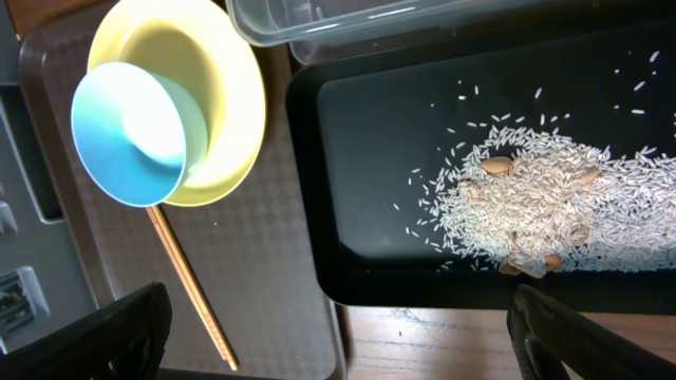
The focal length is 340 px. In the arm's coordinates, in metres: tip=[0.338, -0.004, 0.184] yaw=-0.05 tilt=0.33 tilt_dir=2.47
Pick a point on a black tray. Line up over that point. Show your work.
Black tray: at (370, 126)
Going straight down, the gripper lands at: (400, 177)
Error right in the image ≈ -0.026 m
Error up in the image ≈ 0.040 m
Image right, in the arm's axes = (cos(yaw), sin(yaw)) = (cos(-0.05), sin(-0.05)) = (0.999, -0.050)
Image up, in the arm's axes = (-sin(yaw), cos(yaw)) = (0.050, 0.999)
Move = error right × image right + error up × image up = -0.026 × (0.999, -0.050) + 0.040 × (0.050, 0.999) = (-0.024, 0.041) m
Goal = tip + move = (0.338, -0.004) + (-0.024, 0.041) = (0.314, 0.037) m
Distance to move = √((-0.024)² + 0.041²) = 0.048 m
Lined up already (within 0.02 m)? 0.048 ≥ 0.02, so no
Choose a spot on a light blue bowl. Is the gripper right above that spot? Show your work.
Light blue bowl: at (137, 119)
Going straight down, the gripper lands at: (400, 177)
Error right in the image ≈ -0.253 m
Error up in the image ≈ 0.041 m
Image right, in the arm's axes = (cos(yaw), sin(yaw)) = (cos(-0.05), sin(-0.05)) = (0.999, -0.050)
Image up, in the arm's axes = (-sin(yaw), cos(yaw)) = (0.050, 0.999)
Move = error right × image right + error up × image up = -0.253 × (0.999, -0.050) + 0.041 × (0.050, 0.999) = (-0.251, 0.054) m
Goal = tip + move = (0.338, -0.004) + (-0.251, 0.054) = (0.087, 0.050) m
Distance to move = √((-0.251)² + 0.054²) = 0.257 m
Lined up (within 0.02 m)? 0.257 ≥ 0.02, so no
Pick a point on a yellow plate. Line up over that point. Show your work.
Yellow plate: at (174, 37)
Going straight down, the gripper lands at: (400, 177)
Error right in the image ≈ -0.200 m
Error up in the image ≈ 0.113 m
Image right, in the arm's axes = (cos(yaw), sin(yaw)) = (cos(-0.05), sin(-0.05)) = (0.999, -0.050)
Image up, in the arm's axes = (-sin(yaw), cos(yaw)) = (0.050, 0.999)
Move = error right × image right + error up × image up = -0.200 × (0.999, -0.050) + 0.113 × (0.050, 0.999) = (-0.194, 0.123) m
Goal = tip + move = (0.338, -0.004) + (-0.194, 0.123) = (0.144, 0.119) m
Distance to move = √((-0.194)² + 0.123²) = 0.230 m
Lined up already (within 0.02 m)? 0.230 ≥ 0.02, so no
